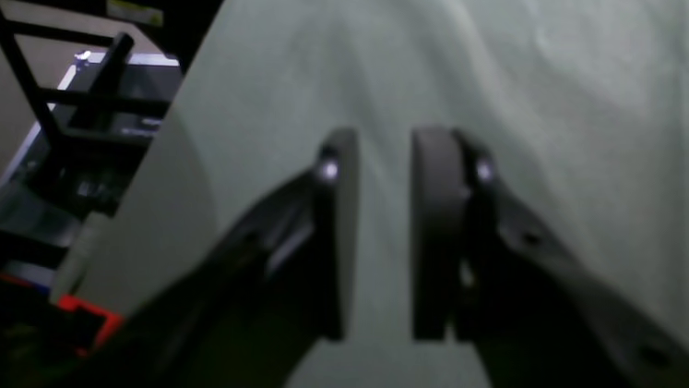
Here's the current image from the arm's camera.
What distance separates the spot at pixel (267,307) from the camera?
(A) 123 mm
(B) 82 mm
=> (B) 82 mm
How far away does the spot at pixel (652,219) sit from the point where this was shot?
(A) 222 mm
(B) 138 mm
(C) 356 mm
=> (A) 222 mm
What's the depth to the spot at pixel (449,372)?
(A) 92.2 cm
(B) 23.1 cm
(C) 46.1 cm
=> (B) 23.1 cm
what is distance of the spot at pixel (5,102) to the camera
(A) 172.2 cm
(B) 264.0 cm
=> (A) 172.2 cm
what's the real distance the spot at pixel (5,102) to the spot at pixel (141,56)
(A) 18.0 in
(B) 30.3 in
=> (B) 30.3 in
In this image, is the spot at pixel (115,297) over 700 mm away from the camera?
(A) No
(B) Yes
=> (A) No
